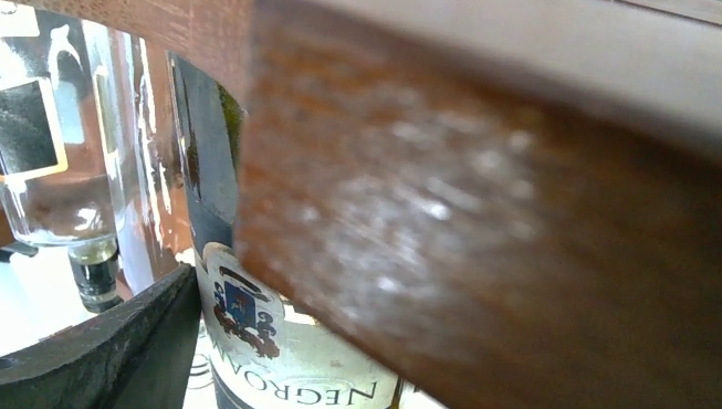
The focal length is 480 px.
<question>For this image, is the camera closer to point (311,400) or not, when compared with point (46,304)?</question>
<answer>yep</answer>
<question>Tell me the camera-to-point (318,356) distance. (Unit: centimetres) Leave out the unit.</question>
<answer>10.9</answer>
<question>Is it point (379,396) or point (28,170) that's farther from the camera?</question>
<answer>point (28,170)</answer>
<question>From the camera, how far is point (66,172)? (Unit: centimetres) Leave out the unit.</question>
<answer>24.1</answer>
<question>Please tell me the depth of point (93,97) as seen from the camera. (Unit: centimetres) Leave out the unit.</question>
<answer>22.6</answer>
